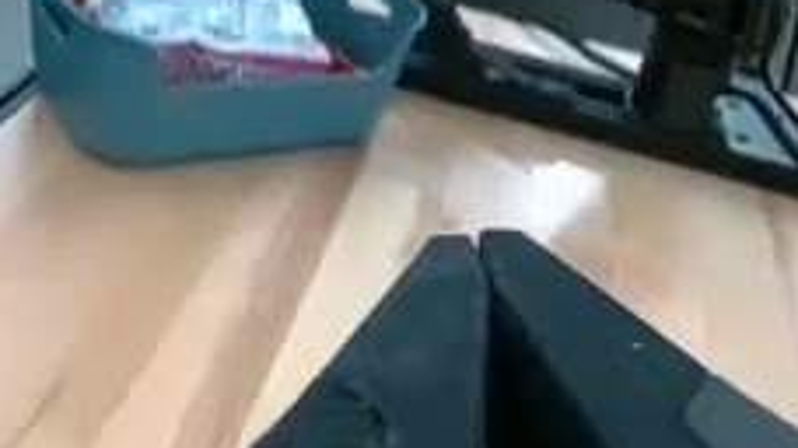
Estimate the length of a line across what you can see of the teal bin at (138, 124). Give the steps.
Actual size: about 20.2 cm
Edge pixels: (33, 47), (407, 47)
Size in pixels = 407 - 33 = 374 px
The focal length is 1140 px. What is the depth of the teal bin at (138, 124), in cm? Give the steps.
Depth = focal length * actual size / size in pixels = 1140 * 20.2 / 374 = 61.6 cm
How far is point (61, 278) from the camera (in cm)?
48.1
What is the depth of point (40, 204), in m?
0.527
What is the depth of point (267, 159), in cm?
61.0
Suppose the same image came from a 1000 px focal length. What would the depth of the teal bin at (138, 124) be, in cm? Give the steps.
Depth = focal length * actual size / size in pixels = 1000 * 20.2 / 374 = 54.0 cm
